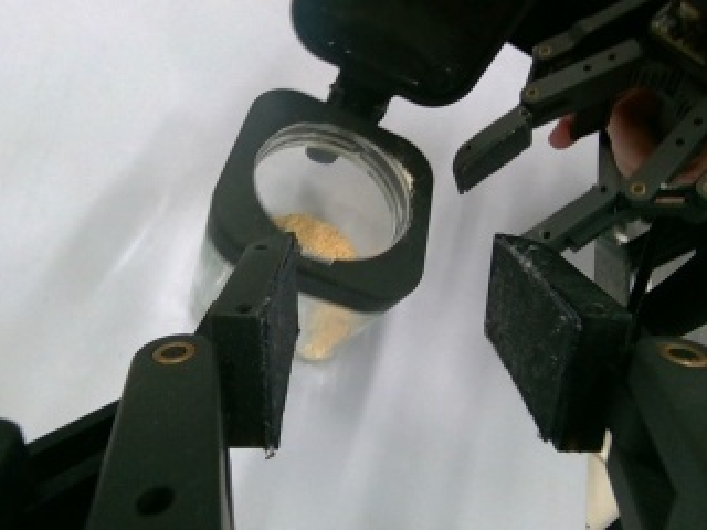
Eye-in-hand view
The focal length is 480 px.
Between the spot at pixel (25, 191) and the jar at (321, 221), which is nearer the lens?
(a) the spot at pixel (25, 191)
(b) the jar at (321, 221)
a
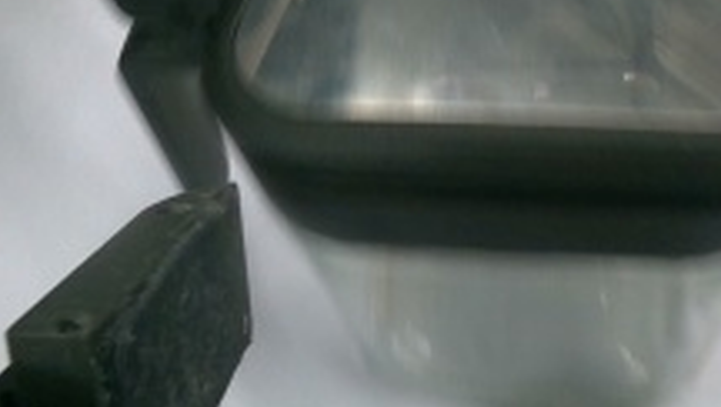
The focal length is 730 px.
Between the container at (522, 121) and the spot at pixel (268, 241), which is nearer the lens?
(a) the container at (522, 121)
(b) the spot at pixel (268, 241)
a
